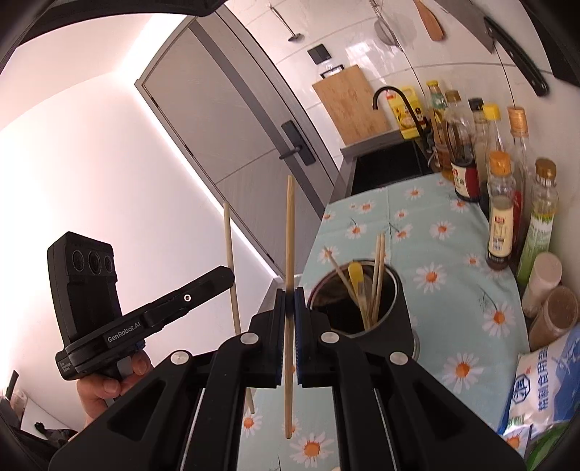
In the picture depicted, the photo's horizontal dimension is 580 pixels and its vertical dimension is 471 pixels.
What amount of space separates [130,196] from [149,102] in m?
0.751

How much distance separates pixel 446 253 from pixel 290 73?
1051 millimetres

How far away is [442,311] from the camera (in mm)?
280

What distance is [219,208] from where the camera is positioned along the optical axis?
168.5cm

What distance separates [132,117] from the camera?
1126mm

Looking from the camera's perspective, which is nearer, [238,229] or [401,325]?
[401,325]

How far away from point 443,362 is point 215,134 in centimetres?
151.4

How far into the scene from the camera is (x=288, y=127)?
3.616 ft

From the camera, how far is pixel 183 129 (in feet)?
4.216

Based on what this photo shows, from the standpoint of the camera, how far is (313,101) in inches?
37.84

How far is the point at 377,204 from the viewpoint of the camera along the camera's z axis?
61.0 centimetres

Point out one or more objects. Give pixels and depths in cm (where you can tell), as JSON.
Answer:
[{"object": "yellow utensil", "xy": [357, 279], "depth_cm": 24.9}, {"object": "sink", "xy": [392, 167], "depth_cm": 96.4}, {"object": "black utensil holder", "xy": [393, 308], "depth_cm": 18.1}, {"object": "salt bag", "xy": [544, 380]}]

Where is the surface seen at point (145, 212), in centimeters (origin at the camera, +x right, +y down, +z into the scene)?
(-90.4, -17.2, 120.3)

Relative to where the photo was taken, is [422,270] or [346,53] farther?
[346,53]

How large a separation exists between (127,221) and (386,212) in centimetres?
135.2

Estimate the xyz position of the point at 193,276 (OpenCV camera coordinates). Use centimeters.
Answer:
(-65.3, 25.0, 142.1)

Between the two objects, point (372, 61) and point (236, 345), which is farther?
point (372, 61)

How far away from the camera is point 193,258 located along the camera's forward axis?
1.446 m
